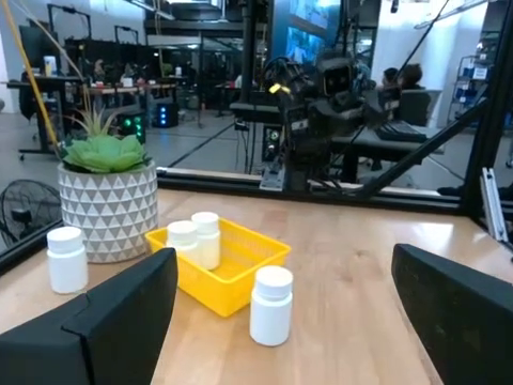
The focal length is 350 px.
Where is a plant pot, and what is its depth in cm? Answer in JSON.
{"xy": [109, 201], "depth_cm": 44.0}
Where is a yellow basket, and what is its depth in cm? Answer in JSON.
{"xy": [220, 288], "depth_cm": 35.4}
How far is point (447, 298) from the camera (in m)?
0.080
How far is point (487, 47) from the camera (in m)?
3.669
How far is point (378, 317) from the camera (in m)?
0.389
